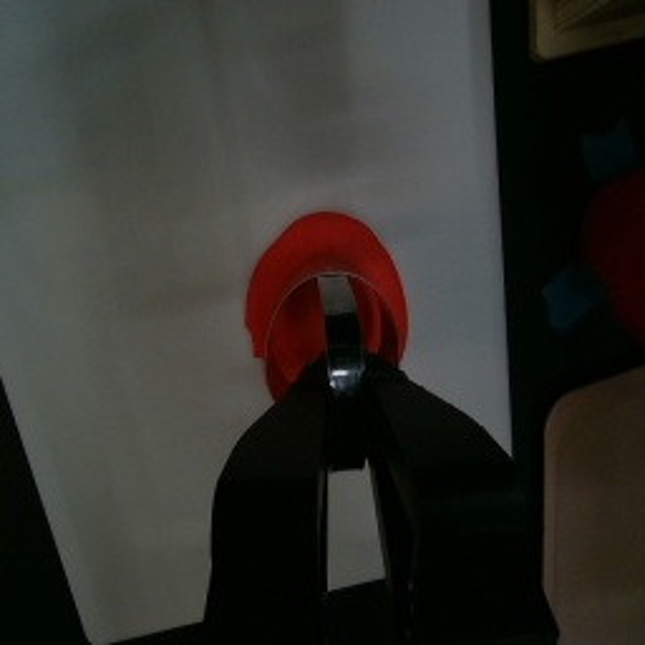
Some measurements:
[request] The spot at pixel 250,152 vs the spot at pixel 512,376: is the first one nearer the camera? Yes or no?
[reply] Yes.
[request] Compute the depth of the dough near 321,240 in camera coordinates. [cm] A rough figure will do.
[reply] About 19 centimetres.
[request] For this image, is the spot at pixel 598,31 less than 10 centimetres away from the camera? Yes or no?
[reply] No.
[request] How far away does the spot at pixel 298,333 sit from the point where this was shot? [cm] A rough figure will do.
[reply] About 20 centimetres.
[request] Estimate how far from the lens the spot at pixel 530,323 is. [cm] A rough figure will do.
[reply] About 22 centimetres.
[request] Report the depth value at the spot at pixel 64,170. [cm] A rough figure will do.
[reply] About 19 centimetres.
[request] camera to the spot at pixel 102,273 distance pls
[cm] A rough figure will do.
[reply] About 20 centimetres.
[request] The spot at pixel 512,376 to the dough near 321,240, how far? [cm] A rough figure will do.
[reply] About 13 centimetres.
